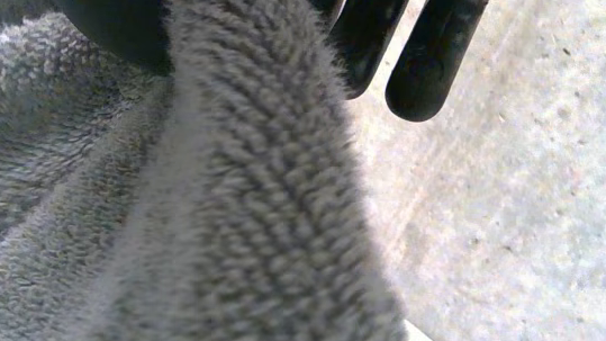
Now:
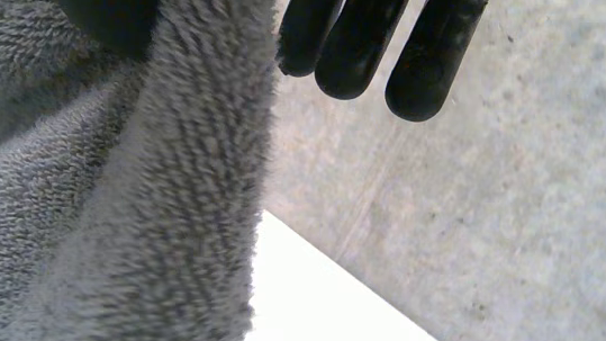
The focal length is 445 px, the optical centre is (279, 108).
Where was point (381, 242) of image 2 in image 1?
[417, 267]
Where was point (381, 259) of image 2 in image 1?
[417, 286]
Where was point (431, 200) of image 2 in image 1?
[474, 225]
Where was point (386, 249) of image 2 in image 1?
[422, 275]
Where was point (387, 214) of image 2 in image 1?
[424, 237]
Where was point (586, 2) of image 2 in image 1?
out of view
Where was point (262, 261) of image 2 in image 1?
hidden
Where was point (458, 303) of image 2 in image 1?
[504, 339]
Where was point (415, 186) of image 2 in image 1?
[456, 208]
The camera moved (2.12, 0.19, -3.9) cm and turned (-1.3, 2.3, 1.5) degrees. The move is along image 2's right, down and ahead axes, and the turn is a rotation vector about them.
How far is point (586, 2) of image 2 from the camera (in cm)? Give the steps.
Same point in image 1: out of view, so can't triangulate
Depth by eye ≈ 56.6 cm
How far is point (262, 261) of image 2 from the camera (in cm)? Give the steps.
Same point in image 1: hidden, so can't triangulate
Depth by eye ≈ 66.1 cm
